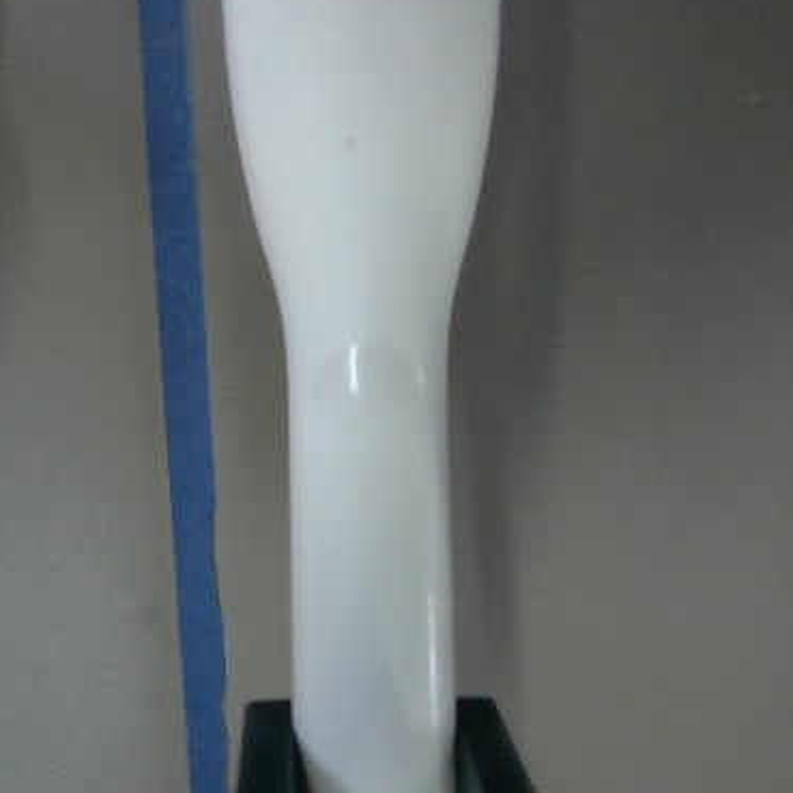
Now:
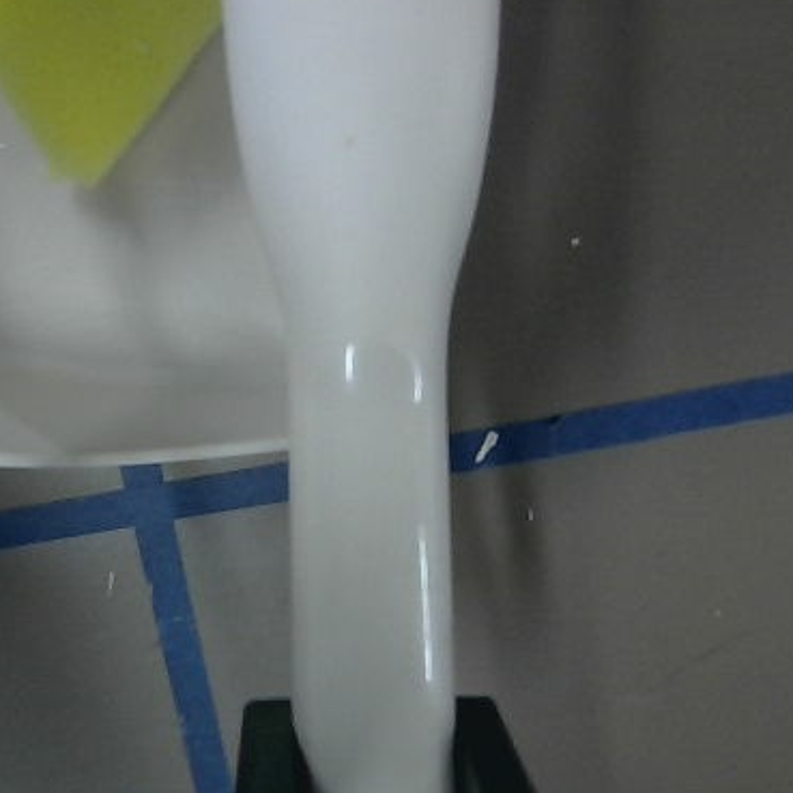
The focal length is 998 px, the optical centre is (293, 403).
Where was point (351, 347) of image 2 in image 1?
moved
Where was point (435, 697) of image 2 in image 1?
moved
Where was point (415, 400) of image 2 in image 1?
moved
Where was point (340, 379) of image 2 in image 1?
moved
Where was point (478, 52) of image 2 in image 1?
moved
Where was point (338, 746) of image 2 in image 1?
moved
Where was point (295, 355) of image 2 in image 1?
moved
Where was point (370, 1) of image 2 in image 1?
moved
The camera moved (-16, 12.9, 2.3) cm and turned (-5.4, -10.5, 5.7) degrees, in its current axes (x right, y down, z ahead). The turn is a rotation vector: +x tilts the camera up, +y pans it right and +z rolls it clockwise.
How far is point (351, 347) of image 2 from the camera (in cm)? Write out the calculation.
Same point in image 1: it moved, so can't triangulate
Depth ~ 13.9 cm
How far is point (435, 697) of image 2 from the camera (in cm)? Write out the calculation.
Same point in image 1: it moved, so can't triangulate
Depth ~ 13.7 cm
